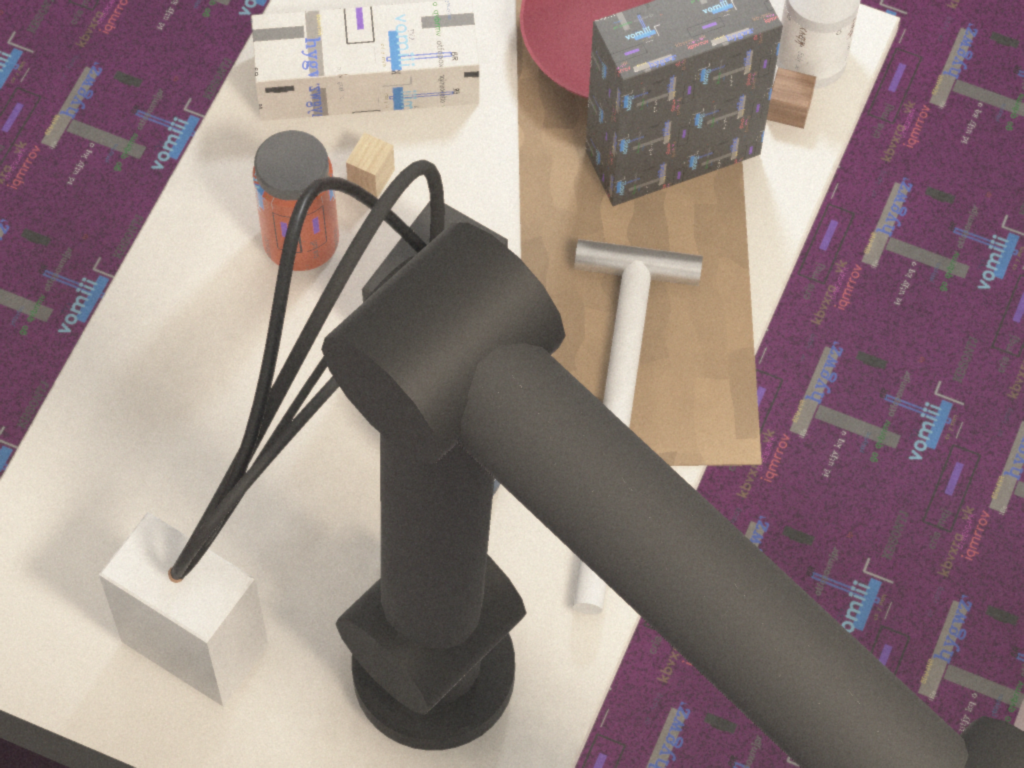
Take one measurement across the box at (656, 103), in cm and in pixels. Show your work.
True span ≈ 15.8 cm
Endpoints: (588, 103), (769, 103)
Span in pixels = 769 - 588 = 181 px
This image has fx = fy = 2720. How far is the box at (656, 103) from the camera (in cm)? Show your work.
Depth = focal length * true span / span in pixels = 2720 * 15.8 / 181 = 237.4 cm
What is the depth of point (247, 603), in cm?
212.1
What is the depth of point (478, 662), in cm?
212.1
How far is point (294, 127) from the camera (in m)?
2.46
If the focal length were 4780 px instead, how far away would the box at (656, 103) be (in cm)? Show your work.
Depth = focal length * true span / span in pixels = 4780 * 15.8 / 181 = 417.3 cm
